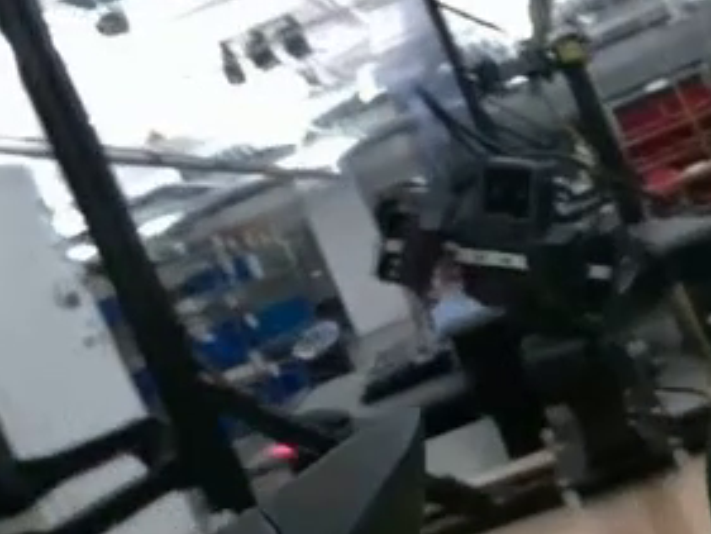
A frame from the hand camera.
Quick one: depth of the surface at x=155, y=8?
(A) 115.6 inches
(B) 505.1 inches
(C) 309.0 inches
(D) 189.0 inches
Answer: D
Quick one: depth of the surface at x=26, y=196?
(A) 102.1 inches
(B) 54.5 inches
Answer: A
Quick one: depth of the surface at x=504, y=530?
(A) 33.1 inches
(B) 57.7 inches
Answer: A
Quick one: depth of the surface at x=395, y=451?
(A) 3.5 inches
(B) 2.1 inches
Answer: A
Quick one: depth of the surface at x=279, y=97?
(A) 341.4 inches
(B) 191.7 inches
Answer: B
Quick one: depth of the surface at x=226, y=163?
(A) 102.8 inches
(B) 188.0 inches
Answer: B
